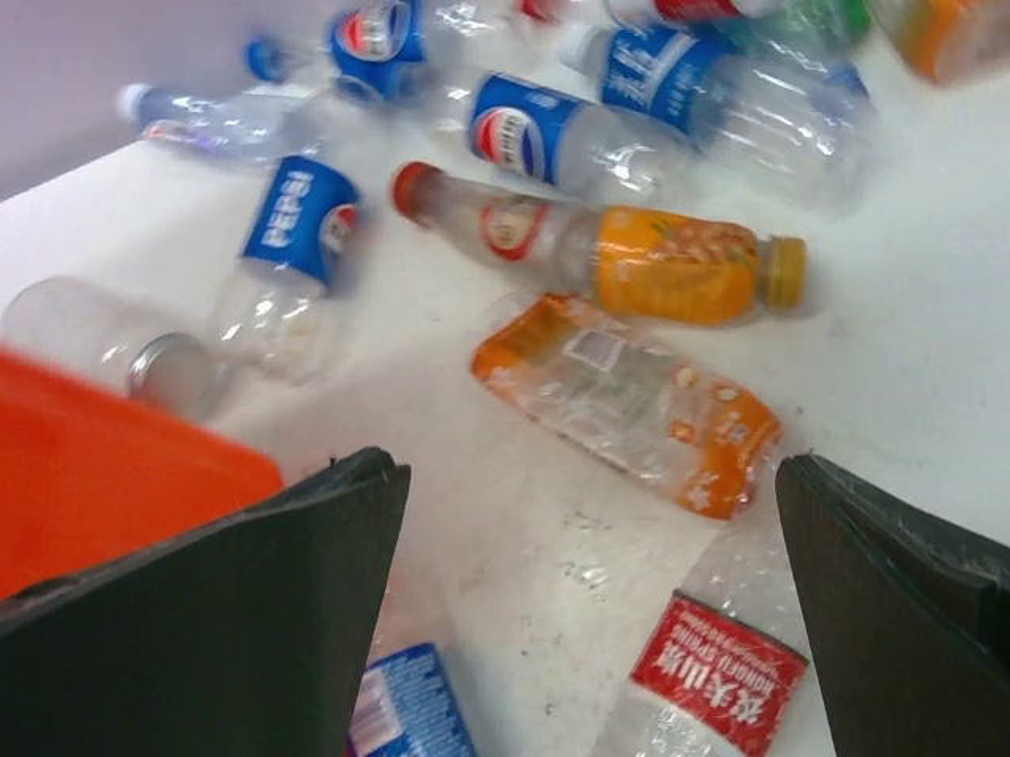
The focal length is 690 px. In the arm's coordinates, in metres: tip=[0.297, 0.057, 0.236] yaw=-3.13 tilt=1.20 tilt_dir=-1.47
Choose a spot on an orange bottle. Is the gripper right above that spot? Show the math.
Orange bottle: pixel (953, 35)
Going straight down, the gripper lands at: (699, 545)
Offset right in the picture ≈ 0.163 m
Offset up in the picture ≈ 0.280 m
Picture right, in the arm's axes = (cos(yaw), sin(yaw)) = (cos(-3.13), sin(-3.13)) = (-1.000, -0.012)
Picture up, in the arm's axes = (-sin(yaw), cos(yaw)) = (0.012, -1.000)
Move = offset right · picture right + offset up · picture up = 0.163 · (-1.000, -0.012) + 0.280 · (0.012, -1.000) = (-0.160, -0.282) m
Target = tip + move = (0.297, 0.057) + (-0.160, -0.282) = (0.137, -0.225) m
Distance to move = √((-0.160)² + (-0.282)²) = 0.324 m
Lined up (within 0.02 m)? 0.324 ≥ 0.02, so no
